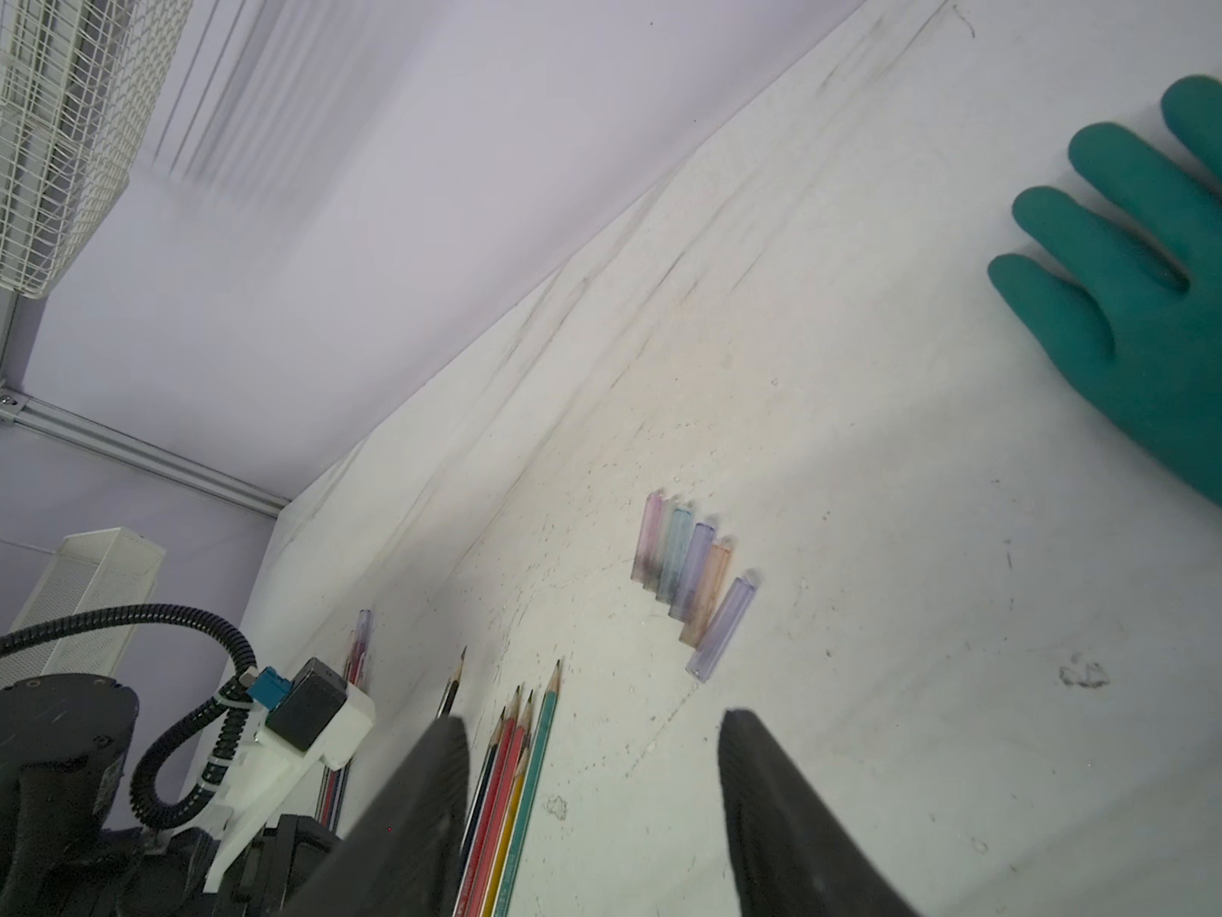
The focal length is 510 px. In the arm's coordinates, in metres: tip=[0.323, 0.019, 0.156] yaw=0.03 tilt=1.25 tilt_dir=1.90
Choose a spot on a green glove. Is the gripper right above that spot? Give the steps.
Green glove: at (1194, 348)
Going straight down, the gripper lands at: (864, 813)
Error right in the image ≈ 0.136 m
Error up in the image ≈ 0.099 m
Image right, in the arm's axes = (cos(yaw), sin(yaw)) = (cos(0.03), sin(0.03)) = (1.000, 0.030)
Image up, in the arm's axes = (-sin(yaw), cos(yaw)) = (-0.030, 1.000)
Move = error right × image right + error up × image up = 0.136 × (1.000, 0.030) + 0.099 × (-0.030, 1.000) = (0.133, 0.103) m
Goal = tip + move = (0.323, 0.019) + (0.133, 0.103) = (0.456, 0.122) m
Distance to move = √(0.133² + 0.103²) = 0.168 m
Lined up (within 0.02 m)? 0.168 ≥ 0.02, so no
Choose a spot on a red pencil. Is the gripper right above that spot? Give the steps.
Red pencil: at (501, 756)
Going straight down, the gripper lands at: (864, 813)
Error right in the image ≈ -0.190 m
Error up in the image ≈ 0.036 m
Image right, in the arm's axes = (cos(yaw), sin(yaw)) = (cos(0.03), sin(0.03)) = (1.000, 0.030)
Image up, in the arm's axes = (-sin(yaw), cos(yaw)) = (-0.030, 1.000)
Move = error right × image right + error up × image up = -0.190 × (1.000, 0.030) + 0.036 × (-0.030, 1.000) = (-0.191, 0.030) m
Goal = tip + move = (0.323, 0.019) + (-0.191, 0.030) = (0.132, 0.049) m
Distance to move = √((-0.191)² + 0.030²) = 0.193 m
Lined up (within 0.02 m)? 0.193 ≥ 0.02, so no
